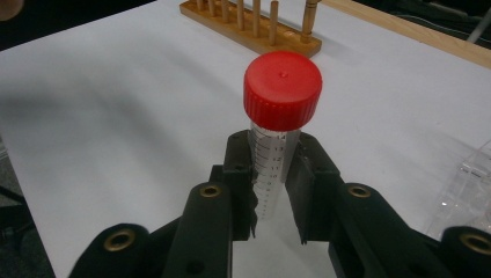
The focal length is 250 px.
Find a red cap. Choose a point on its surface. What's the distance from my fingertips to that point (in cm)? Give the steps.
Where the fingertips would meet: pixel (265, 153), depth: about 11.2 cm
Red cap: pixel (284, 78), depth: about 6.2 cm
Ahead = object depth - fingertip depth = 6.2 - 11.2 = -5.0 cm
Right of the fingertips: about 0.1 cm
Down from the fingertips: about -2.1 cm
Distance = sqrt(ahead^2 + right^2 + down^2) = sqrt((-5.0)^2 + 0.1^2 + (-2.1)^2) = 5.4 cm
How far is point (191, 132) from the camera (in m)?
0.266
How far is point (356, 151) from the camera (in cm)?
24.9
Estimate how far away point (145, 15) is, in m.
0.428
